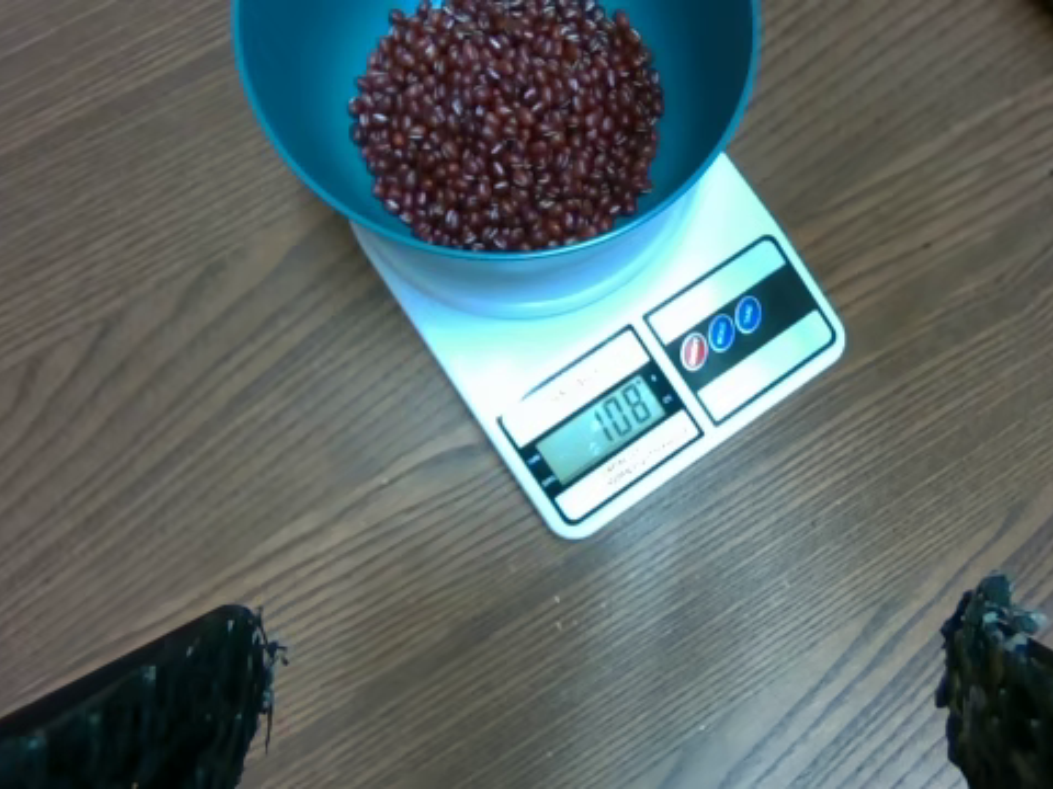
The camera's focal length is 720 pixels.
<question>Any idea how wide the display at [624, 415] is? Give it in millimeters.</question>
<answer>Approx. 22 mm</answer>
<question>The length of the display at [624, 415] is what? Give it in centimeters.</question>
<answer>Approx. 5.1 cm</answer>
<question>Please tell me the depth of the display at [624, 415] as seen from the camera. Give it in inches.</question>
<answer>Approx. 11.6 in</answer>
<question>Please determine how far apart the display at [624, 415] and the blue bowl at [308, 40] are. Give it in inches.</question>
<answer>Approx. 7.1 in</answer>
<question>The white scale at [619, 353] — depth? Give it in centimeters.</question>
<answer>Approx. 29.3 cm</answer>
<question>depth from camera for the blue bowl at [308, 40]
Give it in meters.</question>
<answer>Approx. 0.251 m</answer>
